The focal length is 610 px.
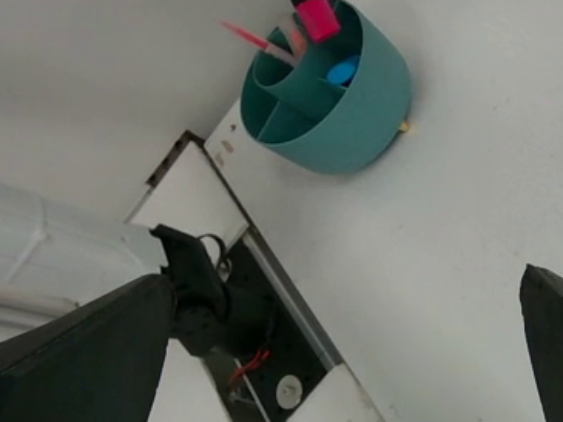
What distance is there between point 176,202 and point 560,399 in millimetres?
696

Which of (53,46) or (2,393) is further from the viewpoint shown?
(53,46)

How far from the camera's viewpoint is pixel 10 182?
0.772 m

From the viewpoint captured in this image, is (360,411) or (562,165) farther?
(360,411)

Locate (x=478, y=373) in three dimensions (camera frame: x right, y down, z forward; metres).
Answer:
(0.144, 0.119, 0.430)

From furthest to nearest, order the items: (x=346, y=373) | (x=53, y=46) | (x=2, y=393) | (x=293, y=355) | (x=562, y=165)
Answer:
1. (x=53, y=46)
2. (x=293, y=355)
3. (x=346, y=373)
4. (x=562, y=165)
5. (x=2, y=393)

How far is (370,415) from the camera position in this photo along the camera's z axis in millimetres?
482

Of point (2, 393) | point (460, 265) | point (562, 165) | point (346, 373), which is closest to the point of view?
point (2, 393)

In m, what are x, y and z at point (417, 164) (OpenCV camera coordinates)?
(0.122, -0.042, 0.536)

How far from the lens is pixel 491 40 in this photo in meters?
0.522

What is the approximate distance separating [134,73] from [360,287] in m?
0.394

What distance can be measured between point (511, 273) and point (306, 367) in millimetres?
206

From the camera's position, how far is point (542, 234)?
0.429m

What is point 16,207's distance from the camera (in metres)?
0.425

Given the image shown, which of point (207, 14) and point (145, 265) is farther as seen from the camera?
point (207, 14)

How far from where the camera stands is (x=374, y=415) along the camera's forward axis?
0.480m

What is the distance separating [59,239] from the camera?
0.439 metres

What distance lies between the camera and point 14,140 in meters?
0.741

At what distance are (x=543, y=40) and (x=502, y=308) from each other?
0.228 metres

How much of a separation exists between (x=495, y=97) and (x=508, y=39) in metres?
0.057

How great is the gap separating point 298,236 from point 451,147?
18.1cm

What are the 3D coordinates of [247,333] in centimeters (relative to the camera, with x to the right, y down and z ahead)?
(-2.9, 11.2, 56.9)

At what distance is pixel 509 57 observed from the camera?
50.1cm
